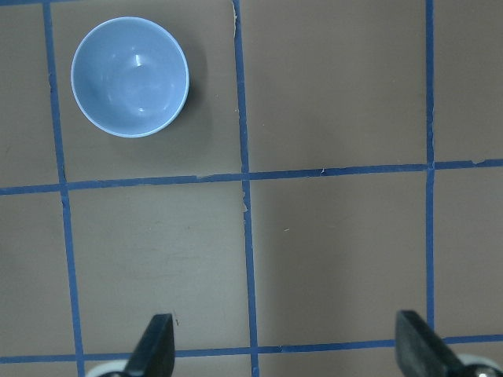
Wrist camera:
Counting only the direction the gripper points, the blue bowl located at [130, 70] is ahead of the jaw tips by 316 mm.
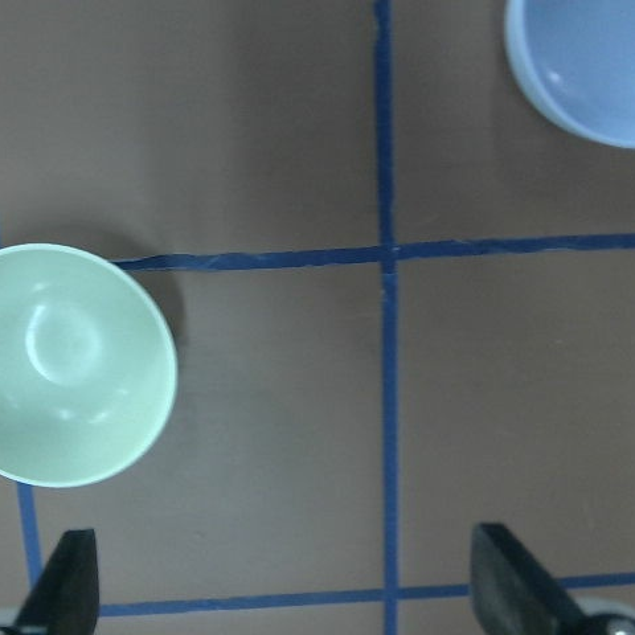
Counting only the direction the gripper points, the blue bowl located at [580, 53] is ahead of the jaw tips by 218 mm.
